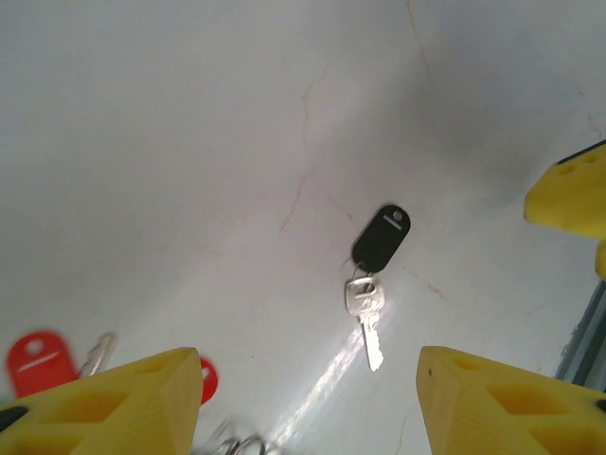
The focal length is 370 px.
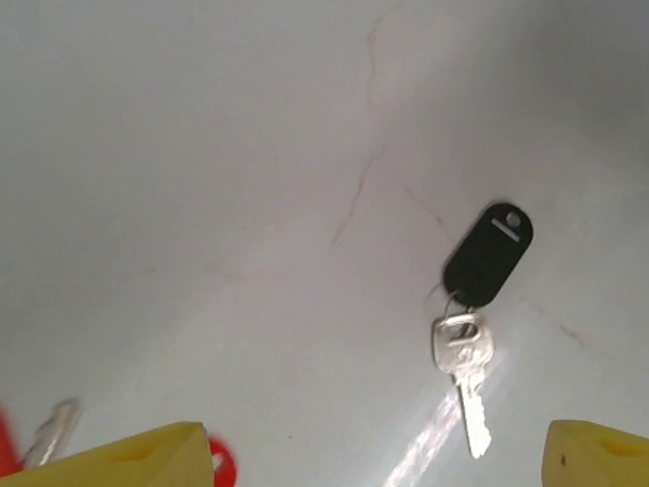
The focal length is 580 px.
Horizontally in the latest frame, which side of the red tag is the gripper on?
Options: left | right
right
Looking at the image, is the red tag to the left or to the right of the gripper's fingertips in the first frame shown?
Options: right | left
left
